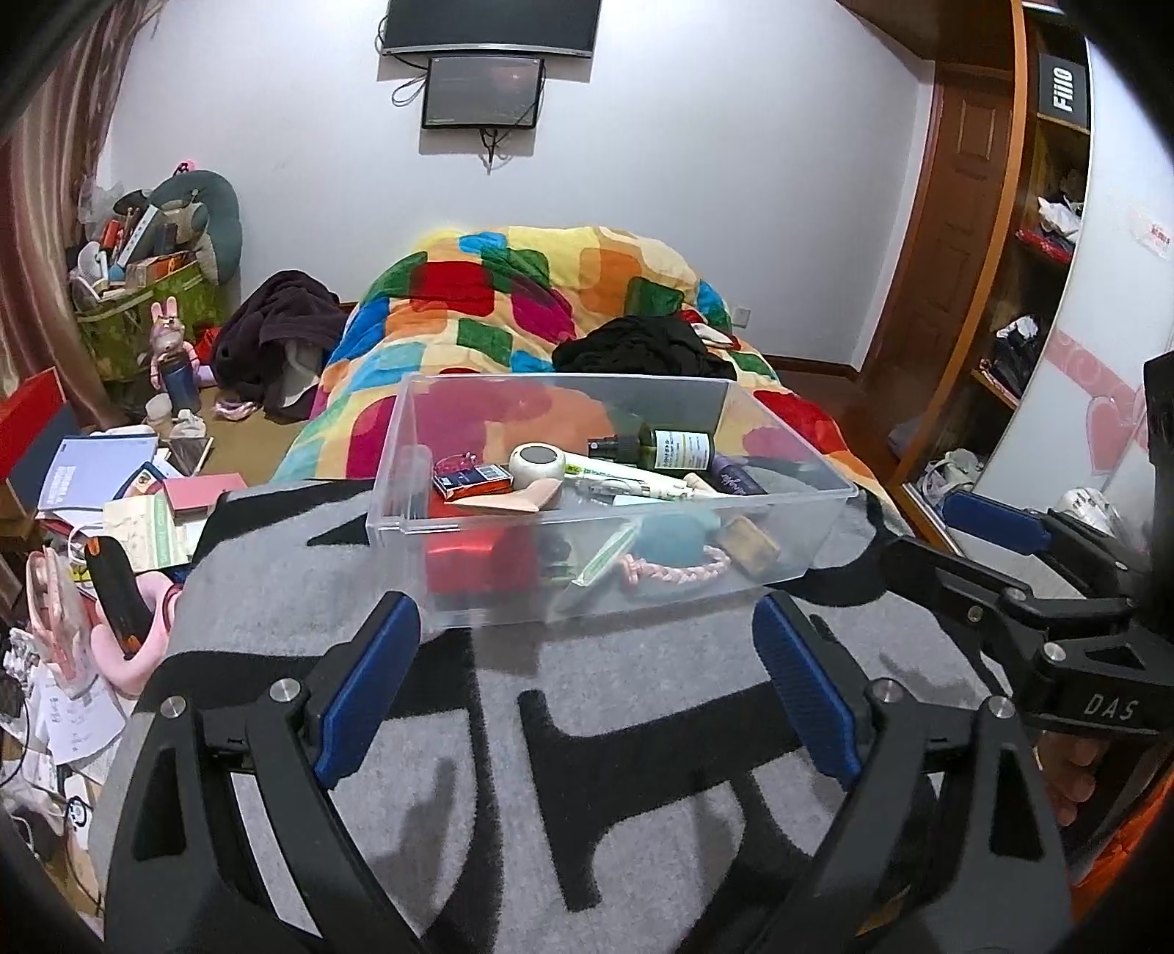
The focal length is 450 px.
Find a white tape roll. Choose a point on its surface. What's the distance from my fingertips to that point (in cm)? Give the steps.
Where the fingertips would meet: at (586, 591), depth: about 13.1 cm
White tape roll: at (532, 461), depth: about 30.8 cm
Forward = object depth - fingertip depth = 30.8 - 13.1 = 17.7 cm
Right of the fingertips: about -3.8 cm
Down from the fingertips: about -4.3 cm
Total distance = sqrt(forward^2 + right^2 + down^2) = sqrt(17.7^2 + (-3.8)^2 + (-4.3)^2) = 18.6 cm
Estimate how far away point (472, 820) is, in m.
0.131
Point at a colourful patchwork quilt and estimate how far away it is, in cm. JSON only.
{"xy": [486, 303], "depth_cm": 76.2}
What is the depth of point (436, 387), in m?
0.294
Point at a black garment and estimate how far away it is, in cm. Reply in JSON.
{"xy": [291, 306], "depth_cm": 73.4}
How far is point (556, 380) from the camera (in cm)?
31.5
